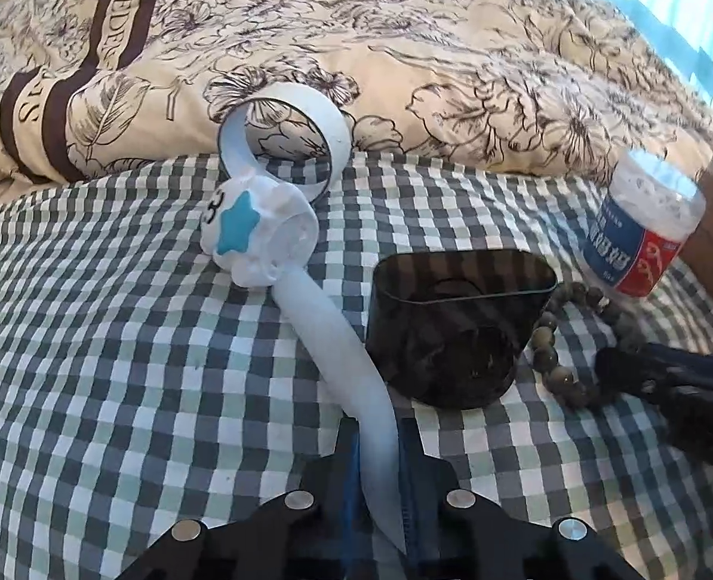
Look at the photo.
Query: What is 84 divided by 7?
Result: 12
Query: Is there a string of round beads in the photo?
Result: Yes, there is a string of round beads near the right side.
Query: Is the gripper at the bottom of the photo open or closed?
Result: Mostly closed
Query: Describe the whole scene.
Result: A black gripper reaches in over a checked cloth, with a long, pale, tapered object between its fingers. Nearby are a white ring, a dark open container, a string of beads and a jar with a blue and red label. Behind them is a cream fabric with dark floral drawings.
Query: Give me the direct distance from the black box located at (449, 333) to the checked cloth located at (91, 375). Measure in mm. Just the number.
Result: 153
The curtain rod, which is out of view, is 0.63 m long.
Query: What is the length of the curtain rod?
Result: The curtain rod is 0.63 m long.
